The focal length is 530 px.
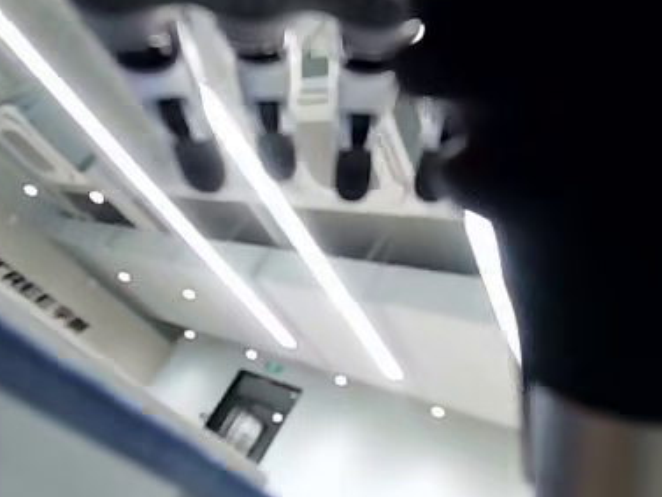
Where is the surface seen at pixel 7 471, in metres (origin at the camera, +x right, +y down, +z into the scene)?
(-0.053, 0.037, 0.088)

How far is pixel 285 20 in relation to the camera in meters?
0.072

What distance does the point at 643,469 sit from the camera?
0.216 ft

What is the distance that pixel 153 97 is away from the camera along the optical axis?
13.7cm

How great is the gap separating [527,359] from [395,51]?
4.3 cm

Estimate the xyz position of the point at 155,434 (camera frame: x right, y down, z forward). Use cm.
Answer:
(-3.4, 3.6, 10.2)

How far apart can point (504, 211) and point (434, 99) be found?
14 mm

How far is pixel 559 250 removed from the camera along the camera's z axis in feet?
0.183

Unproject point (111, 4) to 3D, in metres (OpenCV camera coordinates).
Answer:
(-0.030, -0.033, 0.077)

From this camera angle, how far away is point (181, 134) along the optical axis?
0.152 meters

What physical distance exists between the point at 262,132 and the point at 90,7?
8.1 centimetres

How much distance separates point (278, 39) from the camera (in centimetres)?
8.7

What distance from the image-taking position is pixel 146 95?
0.448ft

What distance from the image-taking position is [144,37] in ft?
0.313

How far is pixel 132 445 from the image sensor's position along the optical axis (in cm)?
10.0
